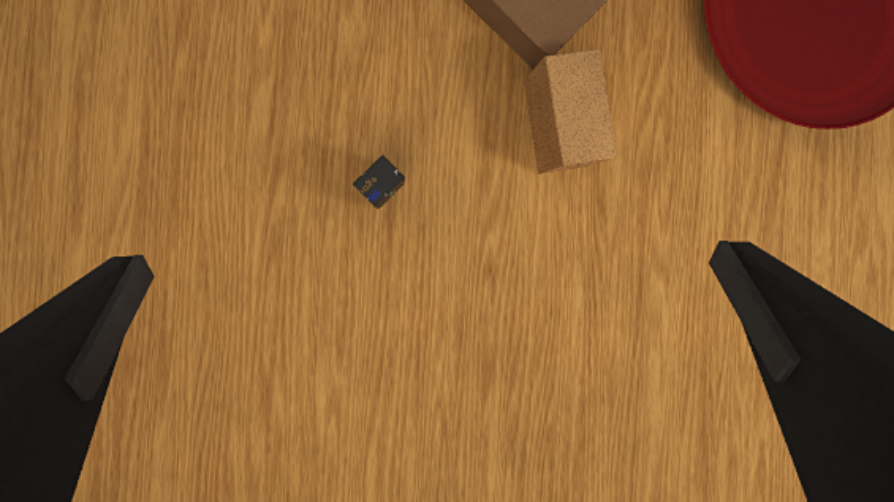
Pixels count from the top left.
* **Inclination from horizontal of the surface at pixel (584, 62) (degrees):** 0
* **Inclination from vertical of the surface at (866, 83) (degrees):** 74
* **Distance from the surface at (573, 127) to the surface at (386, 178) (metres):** 0.124
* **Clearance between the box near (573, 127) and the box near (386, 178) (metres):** 0.101
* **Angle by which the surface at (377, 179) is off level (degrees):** 0
